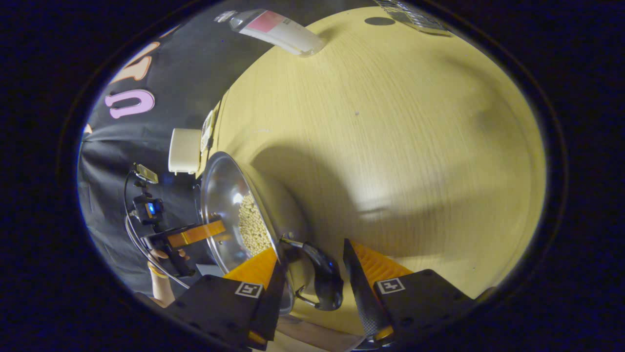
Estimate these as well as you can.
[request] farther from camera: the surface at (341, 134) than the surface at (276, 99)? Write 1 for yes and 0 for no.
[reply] 0
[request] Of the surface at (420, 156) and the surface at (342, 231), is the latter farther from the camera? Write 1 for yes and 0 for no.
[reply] 1
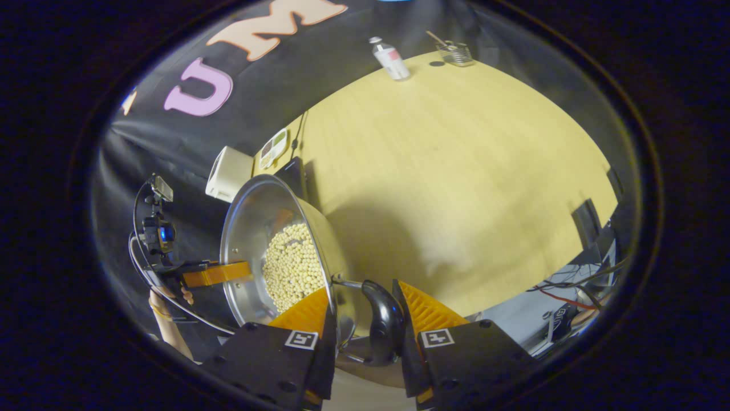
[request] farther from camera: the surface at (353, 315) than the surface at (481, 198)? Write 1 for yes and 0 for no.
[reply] 0
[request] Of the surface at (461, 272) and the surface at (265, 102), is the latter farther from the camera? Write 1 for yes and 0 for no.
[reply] 1
